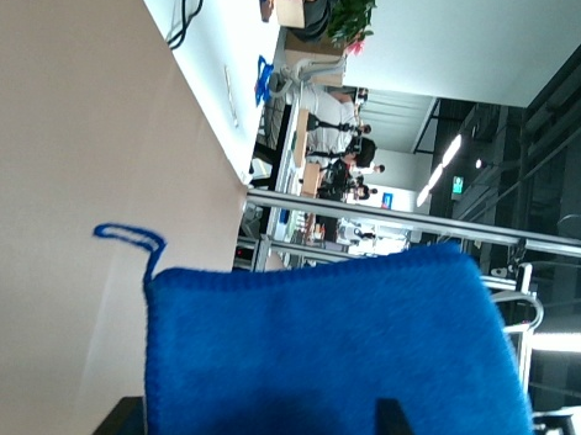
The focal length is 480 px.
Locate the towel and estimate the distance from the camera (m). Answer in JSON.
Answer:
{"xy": [325, 370], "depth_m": 0.169}

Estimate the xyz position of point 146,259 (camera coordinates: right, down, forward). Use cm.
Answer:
(-24.9, 7.3, 82.2)

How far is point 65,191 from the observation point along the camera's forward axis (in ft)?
1.877

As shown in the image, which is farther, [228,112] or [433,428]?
[228,112]

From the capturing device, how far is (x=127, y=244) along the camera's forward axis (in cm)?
74.7

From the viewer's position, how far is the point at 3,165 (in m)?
0.465

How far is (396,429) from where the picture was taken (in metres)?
0.129

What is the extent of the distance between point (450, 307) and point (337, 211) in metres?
1.182

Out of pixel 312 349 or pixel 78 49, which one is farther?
pixel 78 49

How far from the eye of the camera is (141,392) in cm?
87.4

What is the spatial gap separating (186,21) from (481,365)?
2.670 ft

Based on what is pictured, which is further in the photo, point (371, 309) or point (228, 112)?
point (228, 112)

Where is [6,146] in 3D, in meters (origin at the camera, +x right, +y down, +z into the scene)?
(-0.275, -0.069, 0.466)

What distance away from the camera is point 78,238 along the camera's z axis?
0.608m

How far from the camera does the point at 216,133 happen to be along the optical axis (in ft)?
3.622

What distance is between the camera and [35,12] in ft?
1.589

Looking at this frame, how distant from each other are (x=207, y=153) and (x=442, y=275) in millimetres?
923

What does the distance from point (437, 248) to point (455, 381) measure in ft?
0.176
